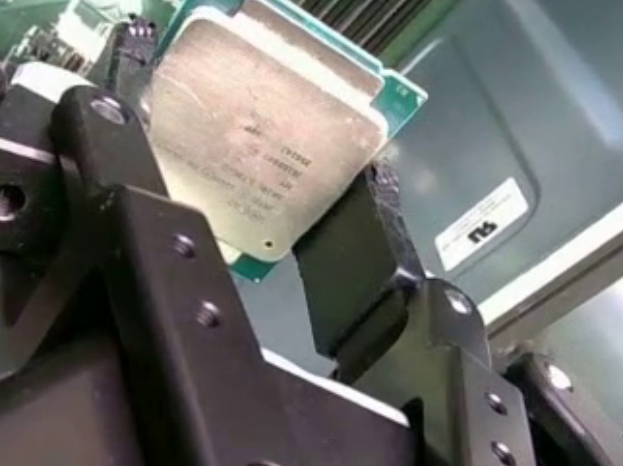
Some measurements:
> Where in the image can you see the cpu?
(x=266, y=120)
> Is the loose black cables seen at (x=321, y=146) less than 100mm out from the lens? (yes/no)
The camera can't see the loose black cables from here.
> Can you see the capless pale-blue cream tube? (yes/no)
No
